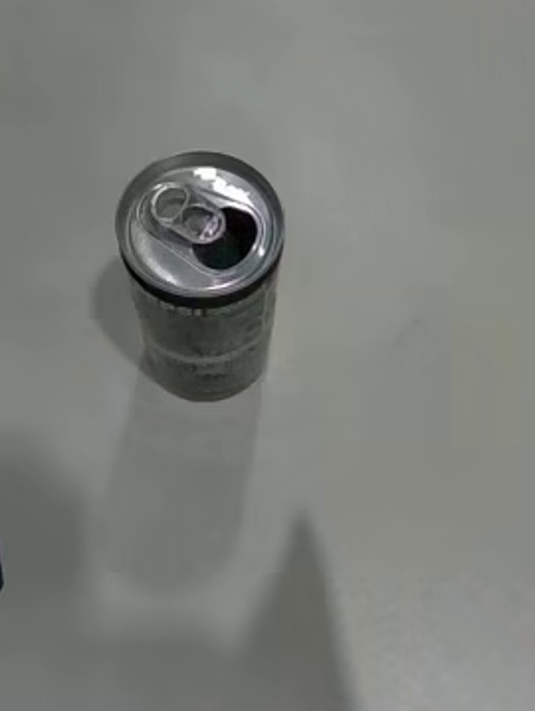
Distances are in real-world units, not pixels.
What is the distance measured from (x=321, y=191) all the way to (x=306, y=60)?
0.262 feet

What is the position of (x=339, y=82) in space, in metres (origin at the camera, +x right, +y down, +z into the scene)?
(0.037, -0.139, 0.388)

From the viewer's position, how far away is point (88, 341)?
0.326 m

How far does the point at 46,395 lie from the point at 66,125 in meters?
0.135

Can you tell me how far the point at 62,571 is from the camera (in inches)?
11.49

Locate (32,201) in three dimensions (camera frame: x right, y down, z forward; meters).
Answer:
(-0.105, -0.069, 0.349)

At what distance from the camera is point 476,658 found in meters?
0.292

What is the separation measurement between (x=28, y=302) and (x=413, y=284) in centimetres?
16.7

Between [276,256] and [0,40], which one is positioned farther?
[0,40]

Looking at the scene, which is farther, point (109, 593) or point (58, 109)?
point (58, 109)

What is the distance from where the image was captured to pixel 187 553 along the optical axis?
0.980 ft

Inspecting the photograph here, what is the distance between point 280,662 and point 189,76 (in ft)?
0.893

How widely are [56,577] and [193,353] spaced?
10.0 cm

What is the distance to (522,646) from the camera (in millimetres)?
294

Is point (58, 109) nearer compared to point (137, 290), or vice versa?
point (137, 290)

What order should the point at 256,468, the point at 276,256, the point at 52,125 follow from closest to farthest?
the point at 276,256
the point at 256,468
the point at 52,125

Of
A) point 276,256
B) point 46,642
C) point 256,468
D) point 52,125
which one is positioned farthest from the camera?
point 52,125

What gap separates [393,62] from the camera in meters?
0.395

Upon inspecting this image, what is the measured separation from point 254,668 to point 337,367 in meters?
0.122

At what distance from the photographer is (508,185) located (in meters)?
0.371

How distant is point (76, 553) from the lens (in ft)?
0.966

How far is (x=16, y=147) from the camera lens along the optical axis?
35.8 cm

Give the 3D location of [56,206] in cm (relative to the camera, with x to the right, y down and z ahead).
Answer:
(-9.4, -6.7, 34.9)
